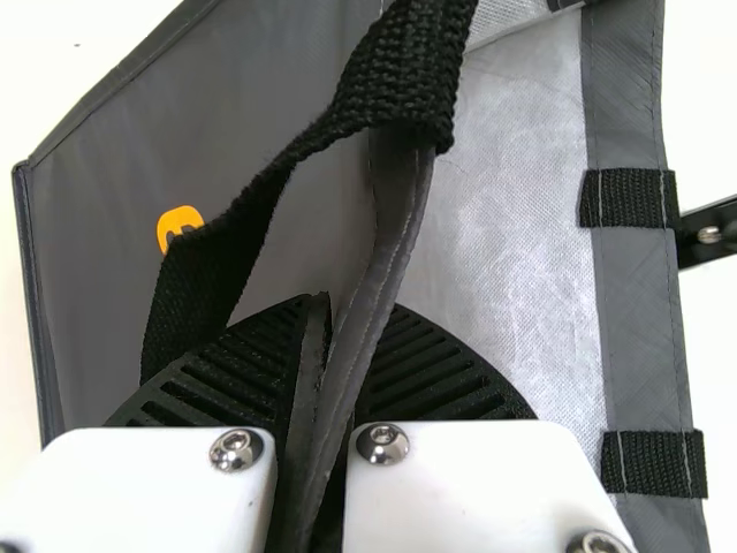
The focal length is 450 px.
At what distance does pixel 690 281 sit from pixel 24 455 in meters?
0.562

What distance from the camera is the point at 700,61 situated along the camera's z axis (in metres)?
0.327

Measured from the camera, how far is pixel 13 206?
43.1 cm

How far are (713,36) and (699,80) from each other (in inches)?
1.13

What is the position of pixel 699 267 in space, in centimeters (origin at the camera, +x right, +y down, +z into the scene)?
(24.7, -0.6, 33.5)

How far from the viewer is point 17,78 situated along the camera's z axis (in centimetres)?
46.6

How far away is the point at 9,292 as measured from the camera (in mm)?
412

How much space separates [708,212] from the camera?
1.052 feet

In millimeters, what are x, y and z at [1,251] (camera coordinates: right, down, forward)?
(-343, -22, 417)

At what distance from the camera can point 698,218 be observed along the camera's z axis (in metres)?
0.325

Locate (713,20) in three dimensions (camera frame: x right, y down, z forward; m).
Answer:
(0.246, -0.183, 0.322)

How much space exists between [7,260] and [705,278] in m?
0.595

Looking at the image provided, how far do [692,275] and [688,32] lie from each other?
17.8cm

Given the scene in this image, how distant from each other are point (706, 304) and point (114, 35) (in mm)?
675

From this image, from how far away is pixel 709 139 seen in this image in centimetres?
32.7

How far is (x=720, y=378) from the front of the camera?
34.0 cm

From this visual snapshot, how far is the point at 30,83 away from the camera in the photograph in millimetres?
471
